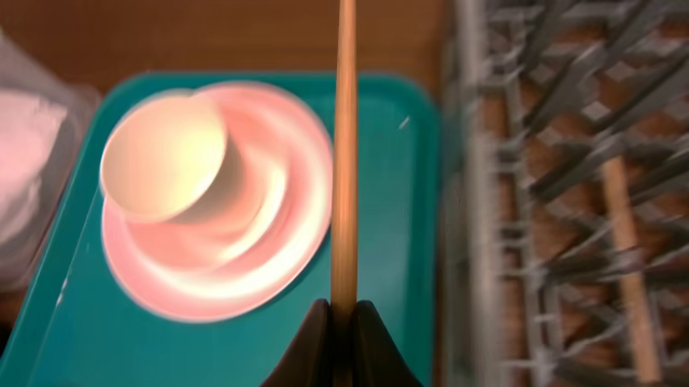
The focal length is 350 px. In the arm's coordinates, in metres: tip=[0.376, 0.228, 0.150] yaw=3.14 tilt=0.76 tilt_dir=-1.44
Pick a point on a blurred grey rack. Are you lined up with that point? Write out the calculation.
Blurred grey rack: at (517, 161)
Spot straight below the gripper: (371, 314)
Offset right in the image ≈ 0.107 m
Offset up in the image ≈ 0.103 m
Image right, in the arm's axes = (cos(yaw), sin(yaw)) = (cos(3.14), sin(3.14)) = (-1.000, 0.002)
Image up, in the arm's axes = (-sin(yaw), cos(yaw)) = (-0.002, -1.000)
Move = offset right · image right + offset up · image up = 0.107 · (-1.000, 0.002) + 0.103 · (-0.002, -1.000) = (-0.107, -0.103) m
Goal = tip + move = (0.376, 0.228) + (-0.107, -0.103) = (0.269, 0.125) m
Distance to move = √((-0.107)² + (-0.103)²) = 0.149 m
Lined up (within 0.02 m)? 0.149 ≥ 0.02, so no
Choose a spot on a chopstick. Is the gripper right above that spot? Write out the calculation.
Chopstick: at (345, 161)
Spot straight below the gripper: (371, 314)
Offset right in the image ≈ 0.002 m
Offset up in the image ≈ 0.043 m
Image right, in the arm's axes = (cos(yaw), sin(yaw)) = (cos(3.14), sin(3.14)) = (-1.000, 0.002)
Image up, in the arm's axes = (-sin(yaw), cos(yaw)) = (-0.002, -1.000)
Move = offset right · image right + offset up · image up = 0.002 · (-1.000, 0.002) + 0.043 · (-0.002, -1.000) = (-0.002, -0.043) m
Goal = tip + move = (0.376, 0.228) + (-0.002, -0.043) = (0.374, 0.185) m
Distance to move = √((-0.002)² + (-0.043)²) = 0.043 m
Lined up (within 0.02 m)? 0.043 ≥ 0.02, so no
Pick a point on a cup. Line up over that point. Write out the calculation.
Cup: at (163, 156)
Spot straight below the gripper: (371, 314)
Offset right in the image ≈ -0.112 m
Offset up in the image ≈ 0.086 m
Image right, in the arm's axes = (cos(yaw), sin(yaw)) = (cos(3.14), sin(3.14)) = (-1.000, 0.002)
Image up, in the arm's axes = (-sin(yaw), cos(yaw)) = (-0.002, -1.000)
Move = offset right · image right + offset up · image up = -0.112 · (-1.000, 0.002) + 0.086 · (-0.002, -1.000) = (0.112, -0.086) m
Goal = tip + move = (0.376, 0.228) + (0.112, -0.086) = (0.488, 0.142) m
Distance to move = √(0.112² + (-0.086)²) = 0.141 m
Lined up before moving (within 0.02 m)? 0.141 ≥ 0.02, so no
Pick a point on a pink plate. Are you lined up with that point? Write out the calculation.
Pink plate: at (292, 242)
Spot straight below the gripper: (371, 314)
Offset right in the image ≈ -0.054 m
Offset up in the image ≈ 0.048 m
Image right, in the arm's axes = (cos(yaw), sin(yaw)) = (cos(3.14), sin(3.14)) = (-1.000, 0.002)
Image up, in the arm's axes = (-sin(yaw), cos(yaw)) = (-0.002, -1.000)
Move = offset right · image right + offset up · image up = -0.054 · (-1.000, 0.002) + 0.048 · (-0.002, -1.000) = (0.054, -0.048) m
Goal = tip + move = (0.376, 0.228) + (0.054, -0.048) = (0.430, 0.180) m
Distance to move = √(0.054² + (-0.048)²) = 0.072 m
Lined up (within 0.02 m)? 0.072 ≥ 0.02, so no
